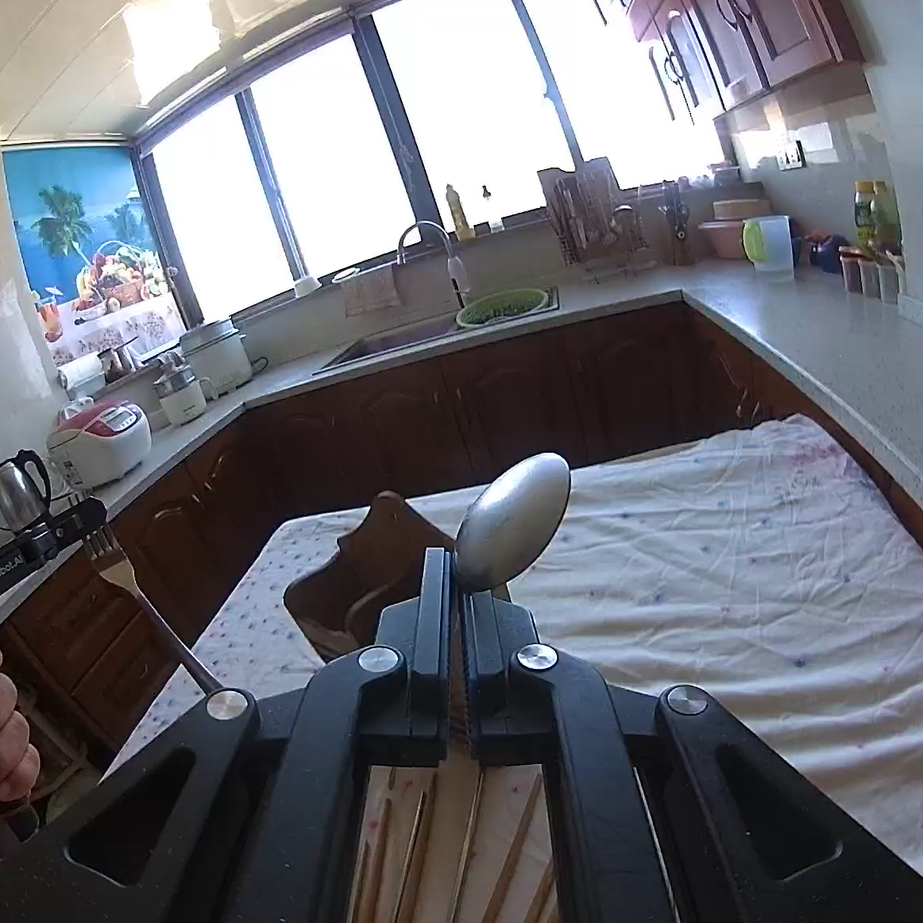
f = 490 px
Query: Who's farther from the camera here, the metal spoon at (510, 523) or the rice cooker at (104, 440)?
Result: the rice cooker
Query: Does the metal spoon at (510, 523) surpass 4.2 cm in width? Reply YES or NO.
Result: NO
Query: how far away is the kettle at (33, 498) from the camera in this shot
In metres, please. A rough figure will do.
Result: approx. 1.02 m
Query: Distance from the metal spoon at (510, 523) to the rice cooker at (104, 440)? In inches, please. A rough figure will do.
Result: approx. 54 in
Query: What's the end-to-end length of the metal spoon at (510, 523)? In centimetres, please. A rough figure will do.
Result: approx. 4 cm
